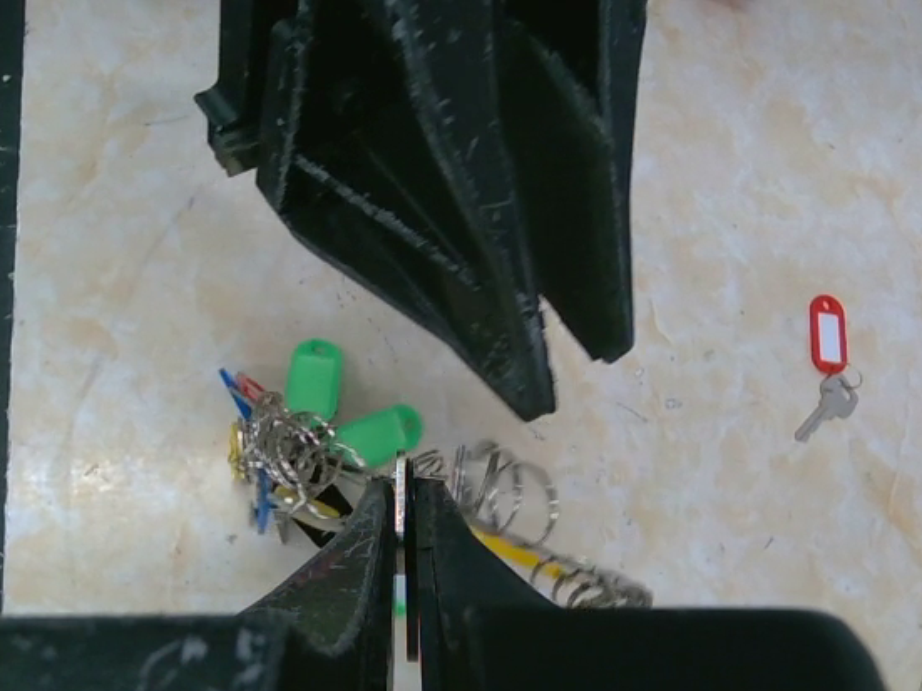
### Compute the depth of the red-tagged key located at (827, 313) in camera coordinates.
Maybe 384mm.

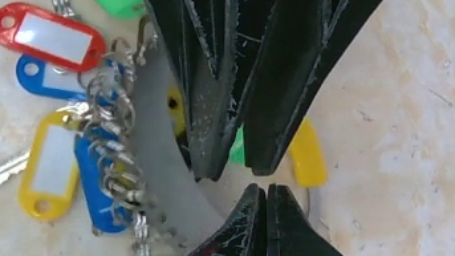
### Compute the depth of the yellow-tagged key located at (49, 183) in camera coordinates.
Maybe 227mm.

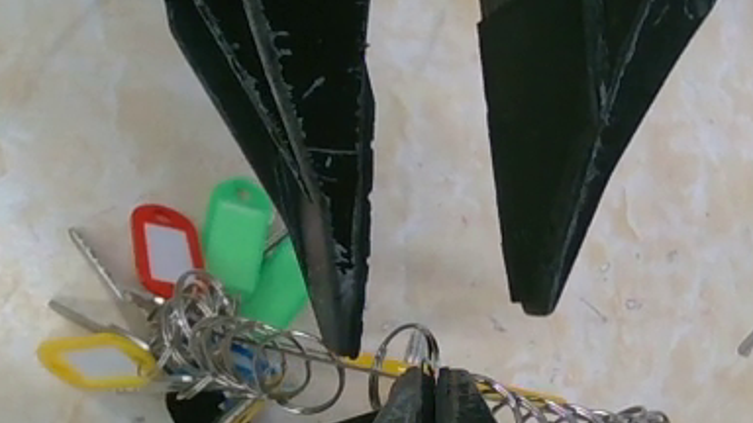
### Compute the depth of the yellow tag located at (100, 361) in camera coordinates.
Maybe 252mm.

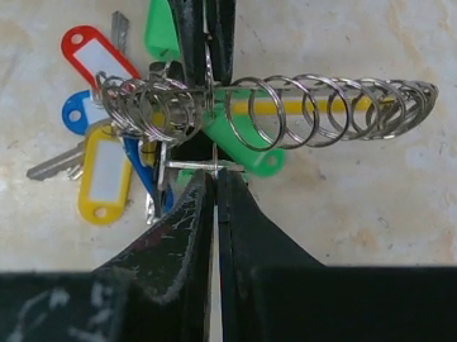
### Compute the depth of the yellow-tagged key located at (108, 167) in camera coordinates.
Maybe 242mm.

